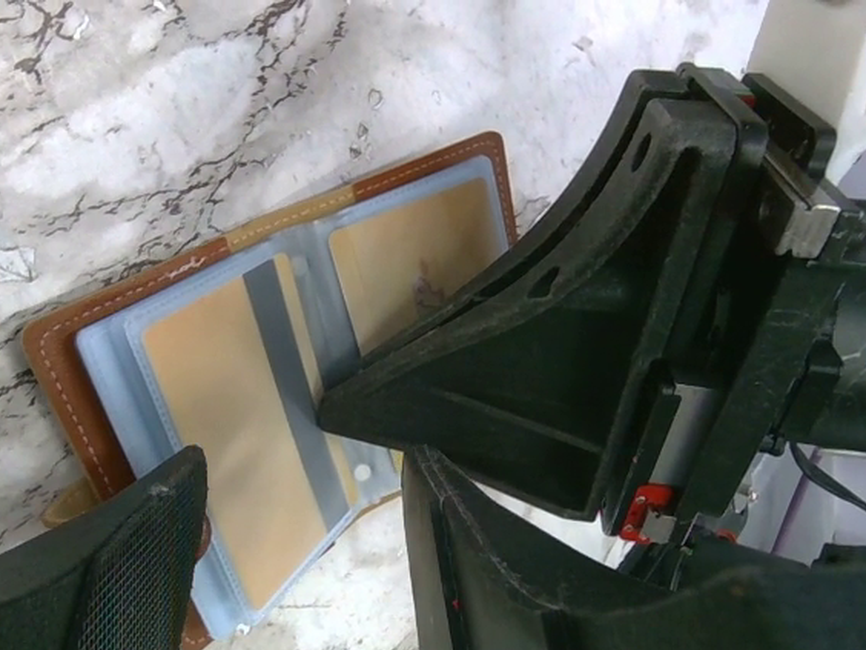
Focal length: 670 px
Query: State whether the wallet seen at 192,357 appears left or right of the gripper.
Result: Left, that's it.
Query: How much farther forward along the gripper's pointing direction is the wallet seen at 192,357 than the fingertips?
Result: That'd be 1.1 inches.
